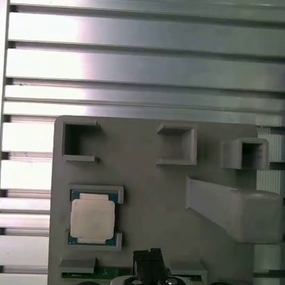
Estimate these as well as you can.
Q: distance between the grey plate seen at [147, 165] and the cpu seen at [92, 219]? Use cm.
7.9

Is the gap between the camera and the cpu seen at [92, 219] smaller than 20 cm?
No

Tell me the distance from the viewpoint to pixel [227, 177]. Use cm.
29.8

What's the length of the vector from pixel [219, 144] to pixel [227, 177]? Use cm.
3.6

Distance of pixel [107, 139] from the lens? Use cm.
28.9

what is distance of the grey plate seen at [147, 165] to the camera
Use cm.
29.0

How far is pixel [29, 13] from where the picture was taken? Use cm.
29.8

